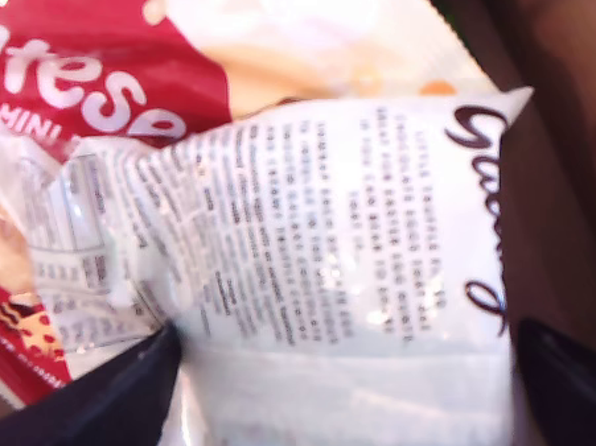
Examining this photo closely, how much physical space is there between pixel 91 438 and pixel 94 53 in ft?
0.244

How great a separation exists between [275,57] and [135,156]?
35 mm

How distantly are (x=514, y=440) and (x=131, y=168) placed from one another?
0.088 meters

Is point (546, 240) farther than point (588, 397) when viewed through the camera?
Yes

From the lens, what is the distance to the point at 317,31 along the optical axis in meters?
0.111

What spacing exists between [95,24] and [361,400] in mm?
88

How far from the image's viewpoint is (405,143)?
3.99 inches

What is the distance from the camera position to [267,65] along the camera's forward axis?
0.380 ft

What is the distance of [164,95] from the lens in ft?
0.412

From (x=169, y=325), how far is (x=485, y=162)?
0.072m

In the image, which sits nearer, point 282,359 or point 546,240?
point 282,359

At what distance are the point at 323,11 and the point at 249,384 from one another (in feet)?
0.238

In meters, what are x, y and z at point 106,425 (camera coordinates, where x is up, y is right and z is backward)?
(-0.034, -0.032, -0.102)

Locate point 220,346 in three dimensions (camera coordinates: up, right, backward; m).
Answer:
(-0.024, -0.015, -0.119)

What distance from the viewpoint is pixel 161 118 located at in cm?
12.9

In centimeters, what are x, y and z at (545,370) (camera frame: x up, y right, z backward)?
(-2.9, 4.8, -11.6)

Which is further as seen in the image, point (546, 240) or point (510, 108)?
point (546, 240)

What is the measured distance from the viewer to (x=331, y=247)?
0.103 metres

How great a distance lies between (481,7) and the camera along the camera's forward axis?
16.1 cm

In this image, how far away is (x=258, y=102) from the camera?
0.121 metres

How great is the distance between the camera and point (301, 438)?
0.114 metres
